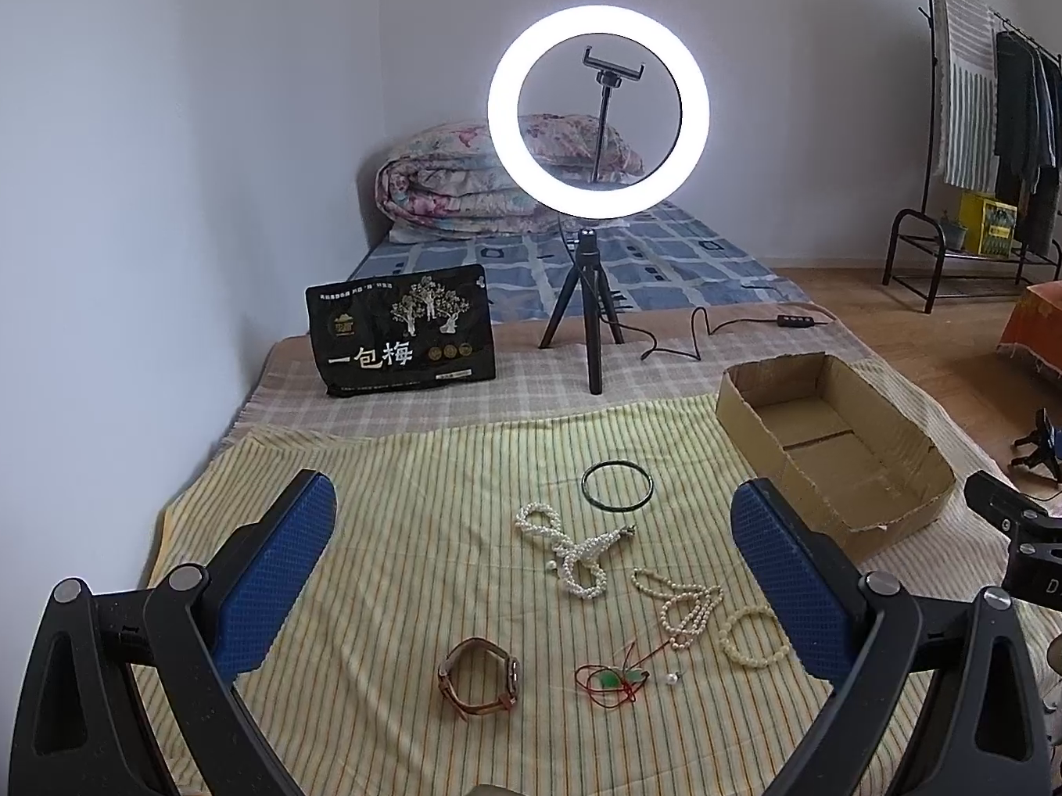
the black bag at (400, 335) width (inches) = 6
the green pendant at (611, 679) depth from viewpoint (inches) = 11
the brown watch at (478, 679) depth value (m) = 0.28
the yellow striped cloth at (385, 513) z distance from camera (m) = 0.42
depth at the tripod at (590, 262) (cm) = 61
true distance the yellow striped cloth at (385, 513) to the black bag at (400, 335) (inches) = 10
